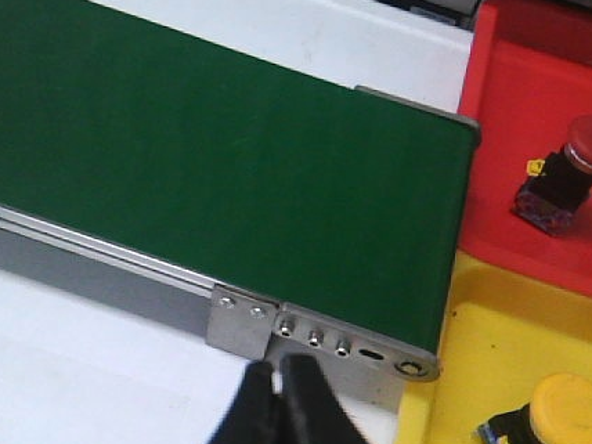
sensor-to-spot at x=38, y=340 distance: 36.2 centimeters
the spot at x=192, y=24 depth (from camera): 51.3 centimeters
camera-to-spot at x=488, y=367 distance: 39.2 centimeters
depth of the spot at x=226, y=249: 33.0 centimeters
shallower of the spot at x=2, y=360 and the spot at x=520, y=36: the spot at x=2, y=360
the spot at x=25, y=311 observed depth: 37.0 centimeters
